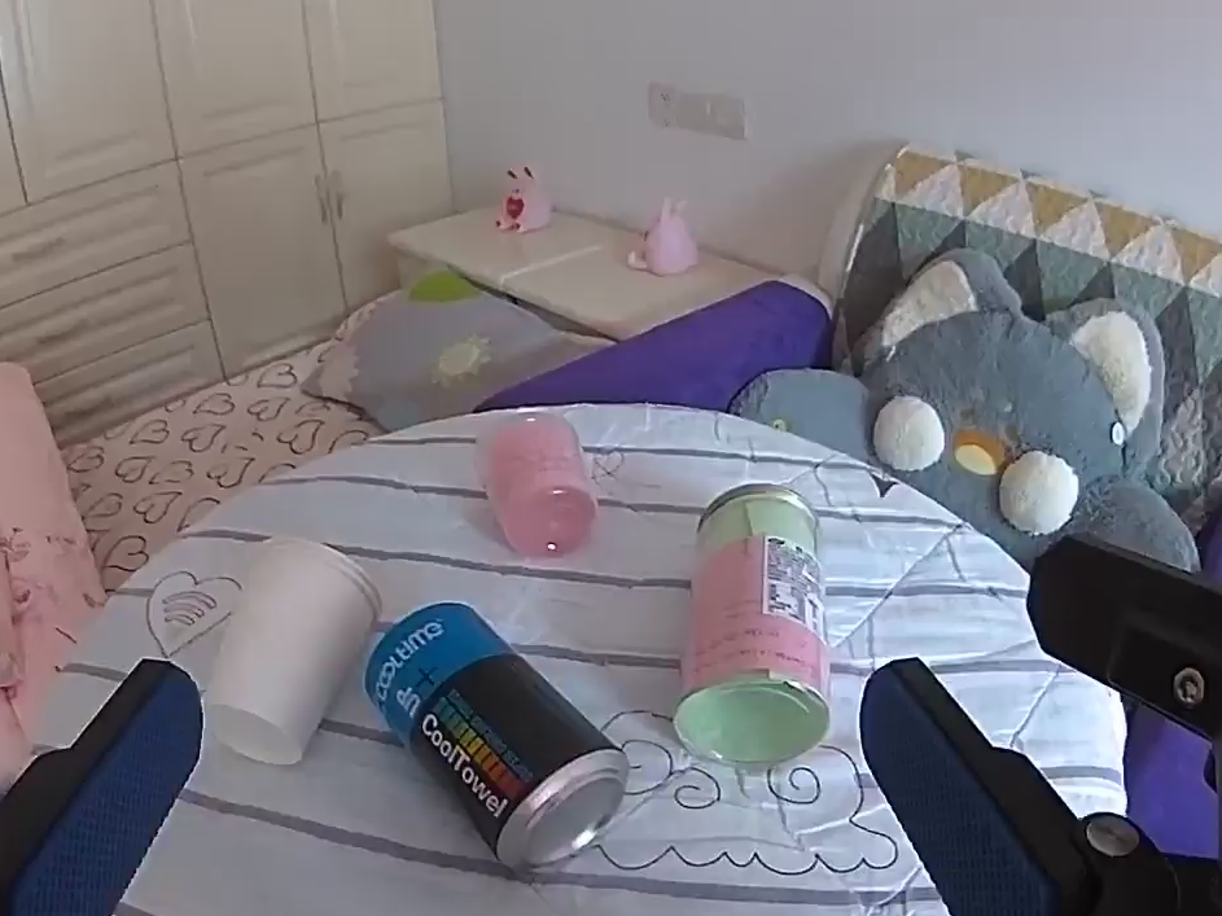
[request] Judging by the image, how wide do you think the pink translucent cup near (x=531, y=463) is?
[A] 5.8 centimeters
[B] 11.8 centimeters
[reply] [A]
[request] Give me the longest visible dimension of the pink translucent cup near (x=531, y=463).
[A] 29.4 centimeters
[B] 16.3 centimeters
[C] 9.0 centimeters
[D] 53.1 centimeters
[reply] [C]
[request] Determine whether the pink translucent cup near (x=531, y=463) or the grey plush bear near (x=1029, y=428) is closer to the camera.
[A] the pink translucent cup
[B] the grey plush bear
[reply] [A]
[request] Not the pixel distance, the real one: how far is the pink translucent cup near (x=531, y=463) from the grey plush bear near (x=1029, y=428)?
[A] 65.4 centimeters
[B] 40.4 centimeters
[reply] [A]
